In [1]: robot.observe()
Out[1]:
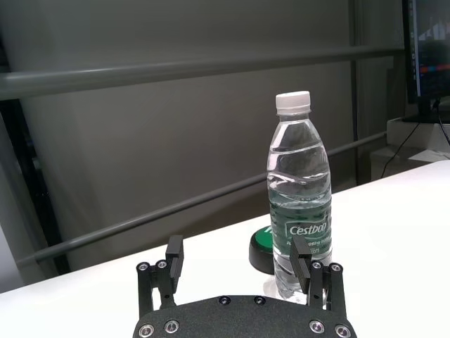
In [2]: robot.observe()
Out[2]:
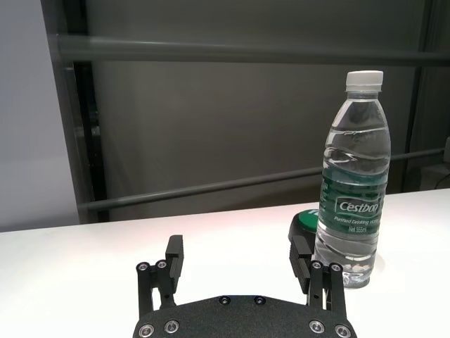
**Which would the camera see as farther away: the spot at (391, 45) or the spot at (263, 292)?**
spot at (391, 45)

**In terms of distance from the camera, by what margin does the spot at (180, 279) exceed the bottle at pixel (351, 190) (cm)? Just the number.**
4.6

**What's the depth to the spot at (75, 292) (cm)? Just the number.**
29.7

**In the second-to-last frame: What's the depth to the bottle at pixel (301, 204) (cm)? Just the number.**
26.1

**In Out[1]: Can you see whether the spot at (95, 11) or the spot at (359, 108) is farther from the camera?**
spot at (359, 108)

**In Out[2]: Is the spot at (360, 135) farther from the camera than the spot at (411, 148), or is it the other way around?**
spot at (411, 148)

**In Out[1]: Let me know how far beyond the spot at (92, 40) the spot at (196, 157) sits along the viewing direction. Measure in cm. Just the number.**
20.7

